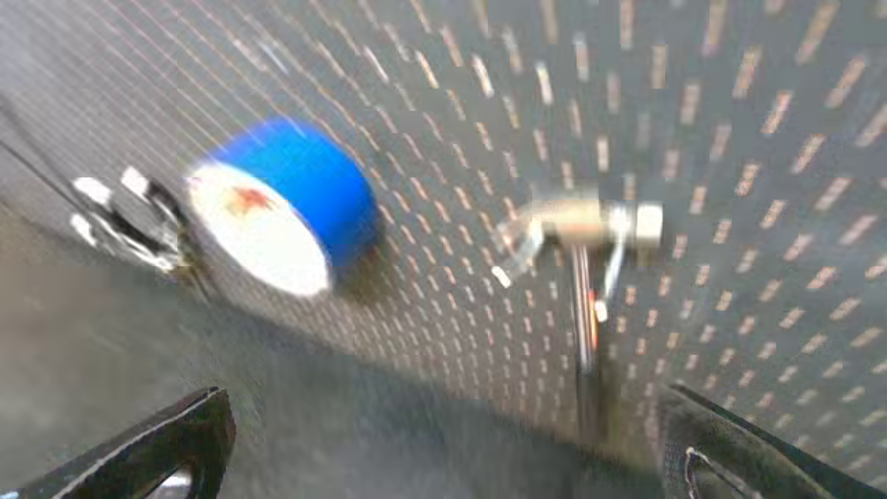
Should the end effector go left or right so it's aligned with the tape roll at [279, 187]?
left
Ignoring left-right and up-down, how far ahead of the fingers along the gripper's axis is the tape roll at [279, 187]?
13.7 cm
